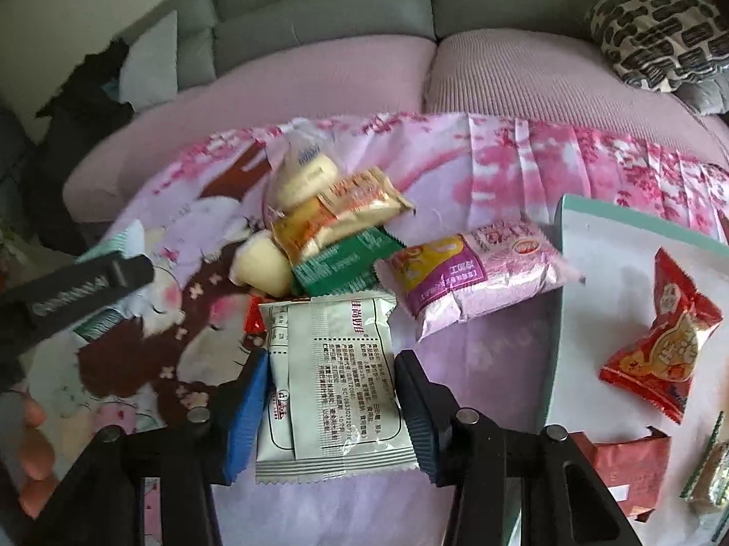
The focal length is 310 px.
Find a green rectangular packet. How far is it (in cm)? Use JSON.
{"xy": [342, 269], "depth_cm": 19.4}
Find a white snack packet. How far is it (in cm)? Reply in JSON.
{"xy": [342, 425], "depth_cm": 10.2}
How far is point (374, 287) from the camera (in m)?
0.180
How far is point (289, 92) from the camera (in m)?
0.507
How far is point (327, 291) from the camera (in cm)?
18.4
